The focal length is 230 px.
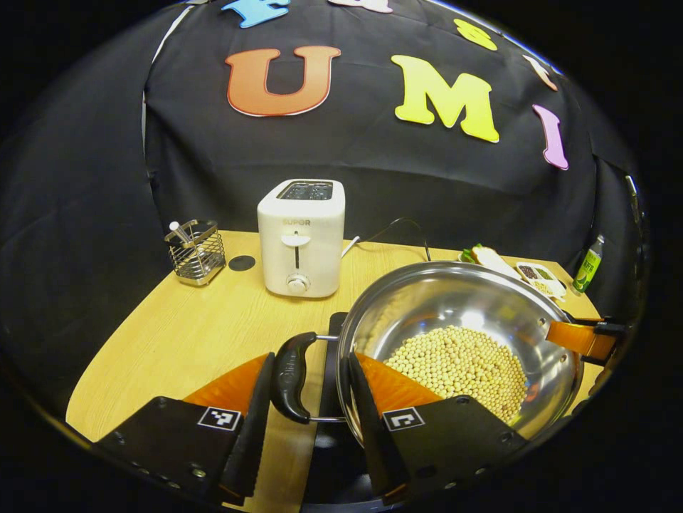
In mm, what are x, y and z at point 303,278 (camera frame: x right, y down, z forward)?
(-53, 36, 313)

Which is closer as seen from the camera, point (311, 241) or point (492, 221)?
point (311, 241)

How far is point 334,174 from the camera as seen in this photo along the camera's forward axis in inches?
20.92

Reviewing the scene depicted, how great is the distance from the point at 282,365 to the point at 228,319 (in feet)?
0.64

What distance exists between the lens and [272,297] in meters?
0.33

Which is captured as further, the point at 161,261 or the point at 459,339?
the point at 161,261

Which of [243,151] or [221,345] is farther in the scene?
[243,151]

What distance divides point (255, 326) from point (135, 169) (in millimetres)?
608

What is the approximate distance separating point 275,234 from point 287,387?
0.22m

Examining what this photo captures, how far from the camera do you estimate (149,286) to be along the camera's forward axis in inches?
20.04

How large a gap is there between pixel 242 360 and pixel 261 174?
0.48 meters

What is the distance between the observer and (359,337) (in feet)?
0.55

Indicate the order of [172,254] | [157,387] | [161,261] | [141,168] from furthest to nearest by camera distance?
[161,261], [141,168], [172,254], [157,387]

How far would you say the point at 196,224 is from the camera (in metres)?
0.35

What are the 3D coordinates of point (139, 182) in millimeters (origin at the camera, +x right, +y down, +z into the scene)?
(-561, -244, 415)

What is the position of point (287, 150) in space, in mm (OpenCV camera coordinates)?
(-127, -295, 491)

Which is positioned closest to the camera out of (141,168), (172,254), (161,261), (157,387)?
(157,387)

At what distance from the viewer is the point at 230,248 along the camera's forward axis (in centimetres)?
45.9

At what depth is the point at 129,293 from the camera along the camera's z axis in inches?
17.23

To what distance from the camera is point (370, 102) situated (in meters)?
0.45

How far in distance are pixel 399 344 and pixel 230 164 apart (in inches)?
22.58

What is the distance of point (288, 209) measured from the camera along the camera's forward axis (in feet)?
0.89

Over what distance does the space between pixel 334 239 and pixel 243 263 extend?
0.697 ft
